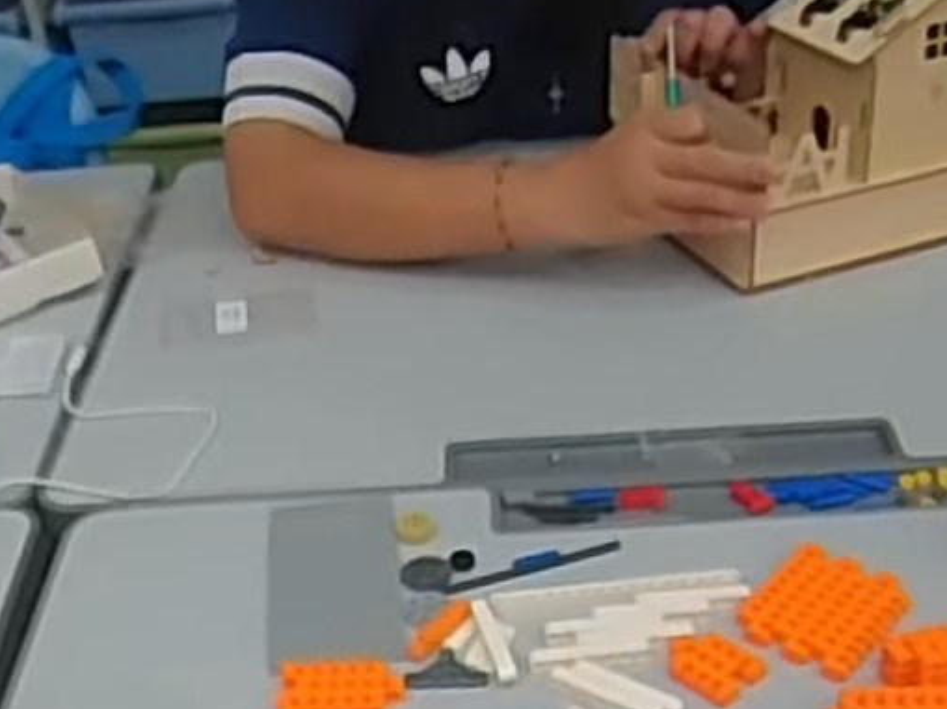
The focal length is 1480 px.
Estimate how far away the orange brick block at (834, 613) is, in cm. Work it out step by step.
Endpoints: (764, 578), (886, 640)
Real size: about 6.3 cm
Size in the image = sqrt((886 - 764)^2 + (640 - 578)^2) = 137 px
Distance = focal length * real size / size in the image = 1480 * 6.3 / 137 = 68.1 cm
